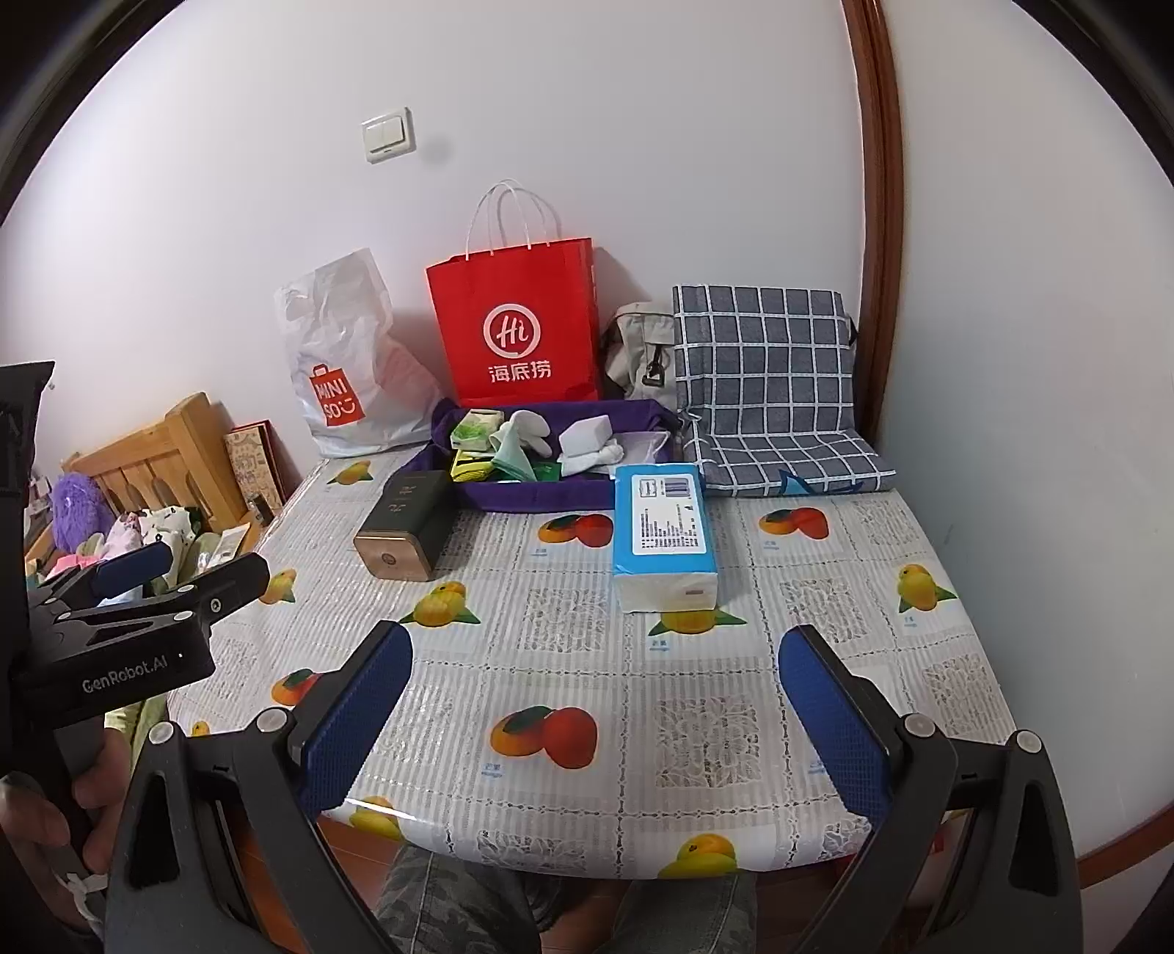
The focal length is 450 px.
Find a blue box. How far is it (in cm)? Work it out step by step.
Pixel: (662, 544)
Edges: (613, 539), (710, 536)
Size in the image = √((710 − 613)² + (539 − 536)²) = 97 px
Real size ≈ 8.7 cm
Distance from the camera = focal length × real size ÷ size in the image = 450 × 8.7 ÷ 97 = 40.4 cm
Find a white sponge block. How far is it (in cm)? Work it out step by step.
Pixel: (585, 435)
Edges: (559, 442), (612, 430)
Size in the image = √((612 − 559)² + (442 − 430)²) = 54 px
Real size ≈ 7.2 cm
Distance from the camera = focal length × real size ÷ size in the image = 450 × 7.2 ÷ 54 = 60.0 cm
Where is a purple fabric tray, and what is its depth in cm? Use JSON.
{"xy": [585, 492], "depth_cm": 51.7}
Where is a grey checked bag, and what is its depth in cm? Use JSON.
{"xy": [764, 359], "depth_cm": 57.2}
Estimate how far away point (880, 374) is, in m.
0.681
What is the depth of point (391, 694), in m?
0.094
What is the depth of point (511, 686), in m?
0.355
